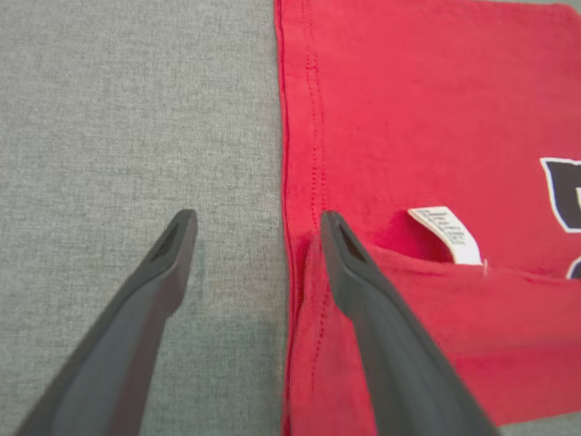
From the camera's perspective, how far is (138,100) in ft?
0.45

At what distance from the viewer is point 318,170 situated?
0.15m

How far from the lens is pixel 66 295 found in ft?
0.37

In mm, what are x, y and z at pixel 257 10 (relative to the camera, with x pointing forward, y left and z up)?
(169, 18, 117)

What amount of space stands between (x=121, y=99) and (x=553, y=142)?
232 millimetres

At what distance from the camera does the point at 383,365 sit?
6.8 centimetres

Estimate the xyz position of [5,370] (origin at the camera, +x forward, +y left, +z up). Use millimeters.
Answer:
(102, 106, -57)

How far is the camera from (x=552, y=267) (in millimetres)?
165

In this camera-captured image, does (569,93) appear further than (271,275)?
Yes

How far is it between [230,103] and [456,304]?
0.14 m

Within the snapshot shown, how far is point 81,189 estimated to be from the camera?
0.12 metres

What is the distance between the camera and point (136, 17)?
0.494 feet

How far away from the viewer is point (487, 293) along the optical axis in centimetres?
15.0

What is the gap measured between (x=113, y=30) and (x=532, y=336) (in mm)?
247

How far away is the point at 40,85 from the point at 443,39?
22.3cm

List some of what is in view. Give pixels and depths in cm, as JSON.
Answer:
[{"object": "white label", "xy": [445, 235], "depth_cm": 14.8}]

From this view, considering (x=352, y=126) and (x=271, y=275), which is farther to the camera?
(x=352, y=126)

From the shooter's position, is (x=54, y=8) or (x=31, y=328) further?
(x=54, y=8)
